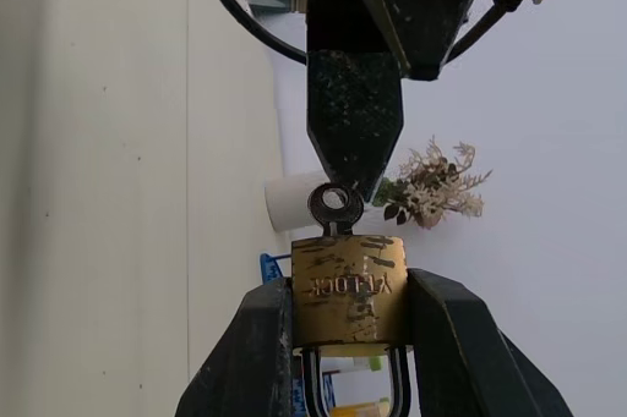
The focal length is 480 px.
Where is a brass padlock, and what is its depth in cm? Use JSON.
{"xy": [348, 290], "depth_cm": 9.5}
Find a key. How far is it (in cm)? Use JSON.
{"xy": [336, 208], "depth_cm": 11.1}
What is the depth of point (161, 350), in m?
0.290
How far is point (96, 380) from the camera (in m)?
0.223
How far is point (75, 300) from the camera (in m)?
0.219
